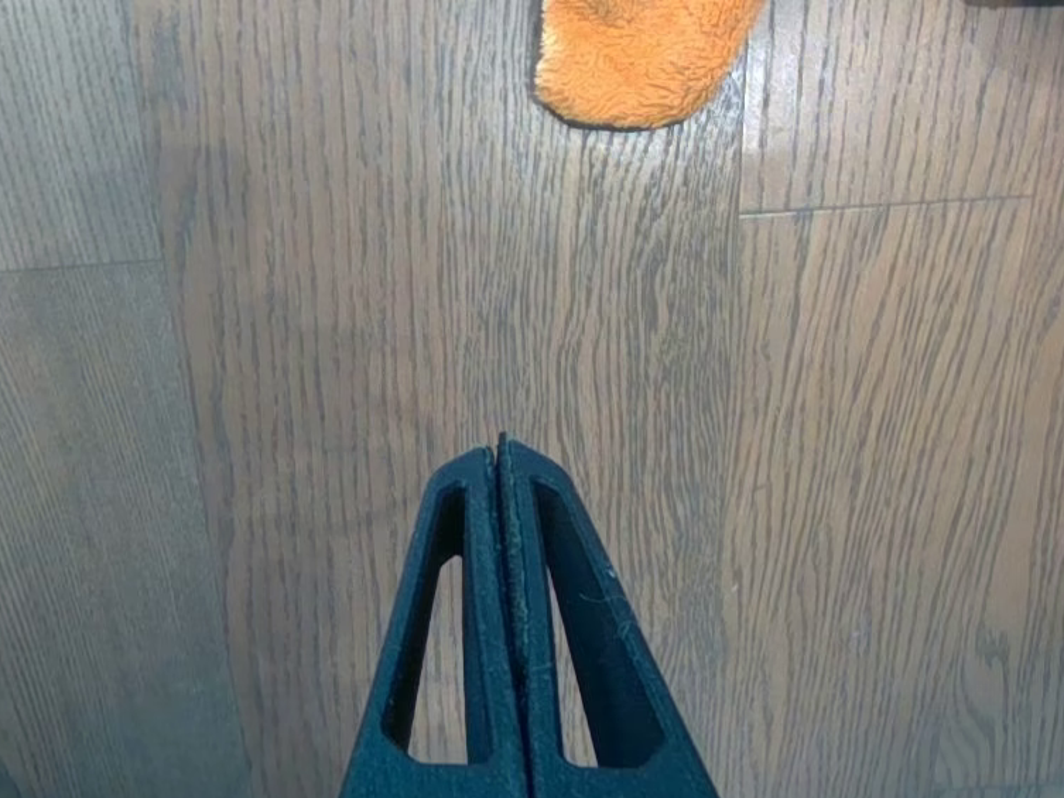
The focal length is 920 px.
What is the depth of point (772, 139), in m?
0.387
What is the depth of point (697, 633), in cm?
46.8
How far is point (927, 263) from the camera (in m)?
0.405
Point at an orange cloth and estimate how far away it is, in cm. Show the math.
Location: (636, 54)
Edges: (539, 64), (731, 64)
Apparent size = 731 - 539 = 192 px
Actual size ≈ 7.4 cm
Distance from the camera = focal length · actual size / apparent size = 920 · 7.4 / 192 = 35.5 cm
